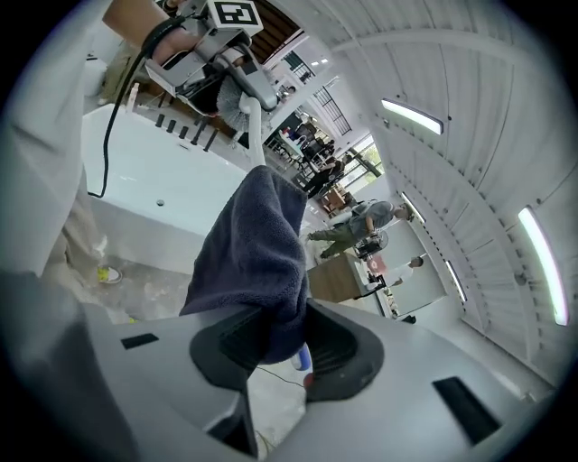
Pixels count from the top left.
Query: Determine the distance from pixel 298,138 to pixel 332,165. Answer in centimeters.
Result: About 106.7 centimeters
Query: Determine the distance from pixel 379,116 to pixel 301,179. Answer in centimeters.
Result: About 256.6 centimeters
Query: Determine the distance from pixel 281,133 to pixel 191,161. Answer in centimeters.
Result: About 251.7 centimeters
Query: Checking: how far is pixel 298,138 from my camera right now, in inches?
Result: About 115.2 inches
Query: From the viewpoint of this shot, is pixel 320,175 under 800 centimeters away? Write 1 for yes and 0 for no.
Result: 1
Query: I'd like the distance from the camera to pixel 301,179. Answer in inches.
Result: About 141.7 inches
